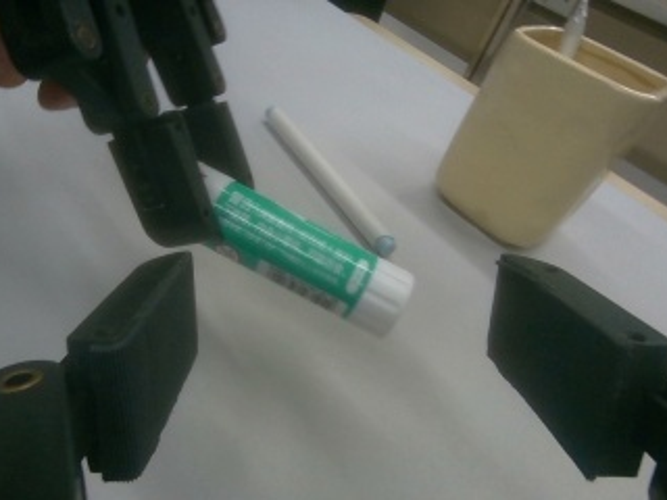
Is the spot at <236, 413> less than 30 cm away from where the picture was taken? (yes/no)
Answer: yes
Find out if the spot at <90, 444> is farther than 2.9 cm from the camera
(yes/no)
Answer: yes
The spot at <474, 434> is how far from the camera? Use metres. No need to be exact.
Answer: 0.20 m
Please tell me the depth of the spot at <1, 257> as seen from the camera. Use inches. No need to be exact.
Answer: 7 in
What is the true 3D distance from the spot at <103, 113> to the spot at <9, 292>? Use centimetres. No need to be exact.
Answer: 10 cm
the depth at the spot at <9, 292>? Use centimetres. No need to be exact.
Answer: 17 cm
